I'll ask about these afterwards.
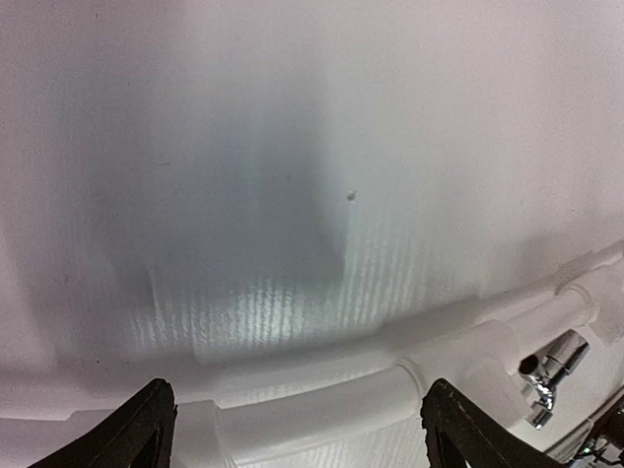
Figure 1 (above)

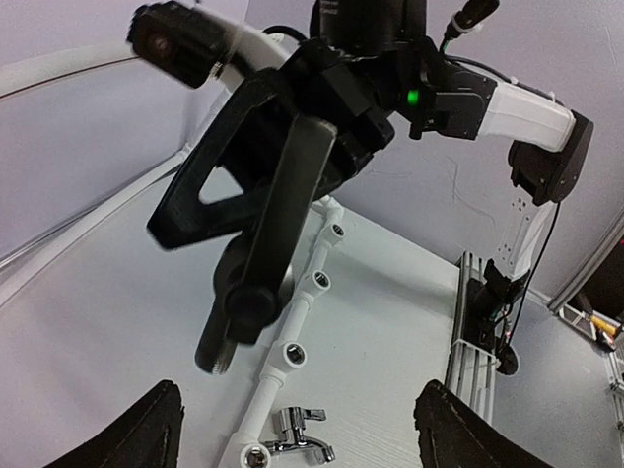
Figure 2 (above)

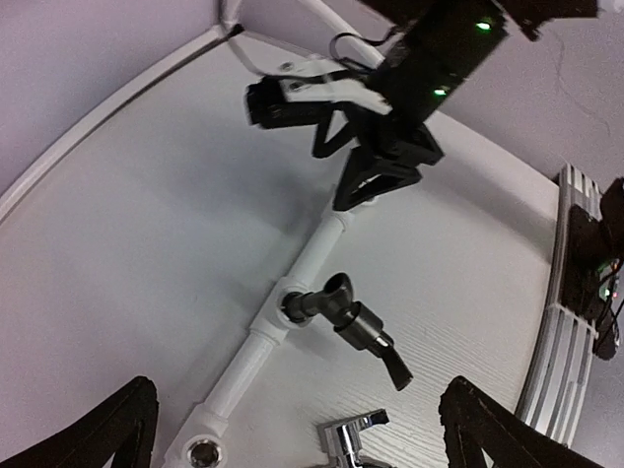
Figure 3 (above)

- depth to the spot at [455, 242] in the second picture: 78.7 cm
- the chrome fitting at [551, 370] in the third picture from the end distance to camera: 20.6 cm
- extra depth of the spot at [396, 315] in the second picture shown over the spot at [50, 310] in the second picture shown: 21.5 cm
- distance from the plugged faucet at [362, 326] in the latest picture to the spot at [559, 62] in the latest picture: 49.7 cm
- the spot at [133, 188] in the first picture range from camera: 10.6 cm
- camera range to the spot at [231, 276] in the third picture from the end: 12.5 cm
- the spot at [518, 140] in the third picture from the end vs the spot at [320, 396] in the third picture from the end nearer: the spot at [320, 396] in the third picture from the end
